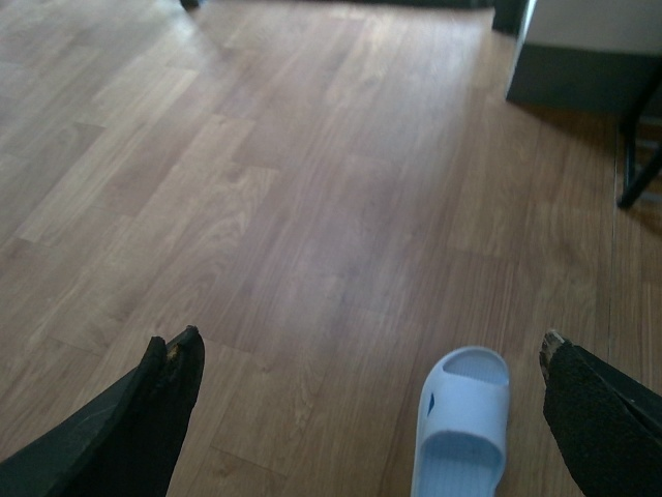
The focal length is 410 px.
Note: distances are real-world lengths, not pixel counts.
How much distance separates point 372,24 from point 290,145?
1.221 ft

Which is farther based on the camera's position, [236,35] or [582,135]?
[236,35]

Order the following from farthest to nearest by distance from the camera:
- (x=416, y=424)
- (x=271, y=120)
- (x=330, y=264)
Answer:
(x=271, y=120), (x=330, y=264), (x=416, y=424)

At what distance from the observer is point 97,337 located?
60.9 cm

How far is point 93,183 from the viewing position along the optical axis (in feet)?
2.585

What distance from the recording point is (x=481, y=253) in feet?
1.896

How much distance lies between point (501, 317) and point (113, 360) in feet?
1.761

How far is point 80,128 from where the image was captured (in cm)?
88.2

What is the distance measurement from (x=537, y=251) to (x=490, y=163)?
166 millimetres

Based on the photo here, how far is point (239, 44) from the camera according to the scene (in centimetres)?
92.7

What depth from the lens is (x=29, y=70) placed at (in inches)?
40.48

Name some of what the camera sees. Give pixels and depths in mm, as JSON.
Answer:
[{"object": "slide", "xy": [465, 419], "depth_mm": 398}]

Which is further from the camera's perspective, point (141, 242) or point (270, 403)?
point (141, 242)

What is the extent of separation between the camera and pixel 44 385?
22.94 inches

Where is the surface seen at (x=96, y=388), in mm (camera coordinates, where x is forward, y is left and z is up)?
(567, 323, -186)

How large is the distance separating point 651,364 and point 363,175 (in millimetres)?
458

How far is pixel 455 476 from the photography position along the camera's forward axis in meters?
0.415

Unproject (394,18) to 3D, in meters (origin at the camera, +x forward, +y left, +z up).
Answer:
(0.884, -0.138, 0.509)
